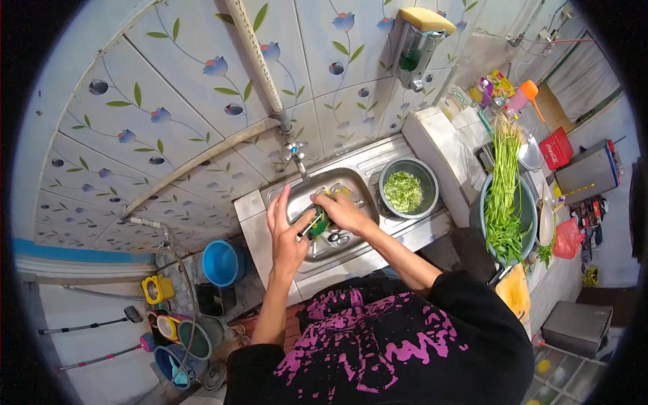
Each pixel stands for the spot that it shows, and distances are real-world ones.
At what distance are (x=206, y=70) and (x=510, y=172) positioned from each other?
819mm

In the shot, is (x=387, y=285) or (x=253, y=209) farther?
(x=253, y=209)

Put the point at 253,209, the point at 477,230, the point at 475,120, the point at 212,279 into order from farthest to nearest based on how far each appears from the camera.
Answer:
the point at 212,279, the point at 475,120, the point at 253,209, the point at 477,230

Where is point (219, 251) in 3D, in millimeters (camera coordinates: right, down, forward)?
(-788, 290, 1314)

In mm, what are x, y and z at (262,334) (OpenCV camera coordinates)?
(-146, 270, 377)

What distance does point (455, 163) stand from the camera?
2.116ft

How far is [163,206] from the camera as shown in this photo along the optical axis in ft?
1.87

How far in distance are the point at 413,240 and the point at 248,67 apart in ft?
2.60

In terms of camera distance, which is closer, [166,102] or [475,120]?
[166,102]

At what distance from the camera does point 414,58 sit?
329mm

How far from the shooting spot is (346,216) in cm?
39.8

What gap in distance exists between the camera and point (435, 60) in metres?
0.43

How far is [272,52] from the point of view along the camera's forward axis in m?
0.28

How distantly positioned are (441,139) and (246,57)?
0.70 meters

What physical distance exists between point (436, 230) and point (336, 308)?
55.3 centimetres

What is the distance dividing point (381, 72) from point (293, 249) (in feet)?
1.61

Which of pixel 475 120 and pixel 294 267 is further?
pixel 475 120

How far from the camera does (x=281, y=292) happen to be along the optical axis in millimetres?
399

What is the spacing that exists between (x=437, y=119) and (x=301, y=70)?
0.59 meters

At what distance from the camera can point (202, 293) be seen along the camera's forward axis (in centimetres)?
124.2

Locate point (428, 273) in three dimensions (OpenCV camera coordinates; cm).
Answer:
(19.2, 12.2, 35.5)

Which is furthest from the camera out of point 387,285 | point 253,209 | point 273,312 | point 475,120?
point 475,120

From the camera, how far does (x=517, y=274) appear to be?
0.54m
